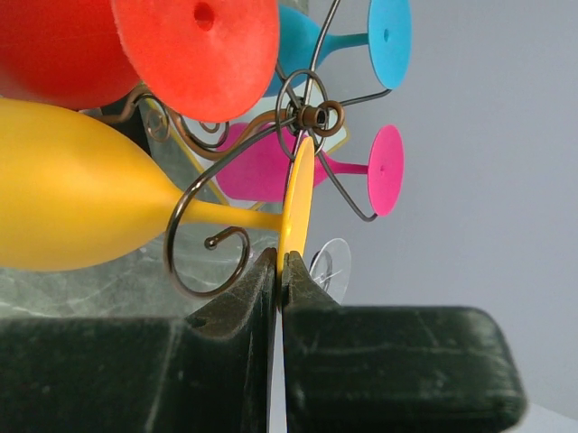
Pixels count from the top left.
- Of pixel (x=231, y=269) and pixel (x=34, y=180), which is a longer way from the camera?
- That would be pixel (x=231, y=269).
- the depth at pixel (x=47, y=162)?
- The depth is 5.4 inches.
- Give me the depth of pixel (x=347, y=130).
- I'd estimate 25.1 inches.
- What is the distance between the camera and pixel (x=194, y=105)?
- Somewhere near 5.2 inches.
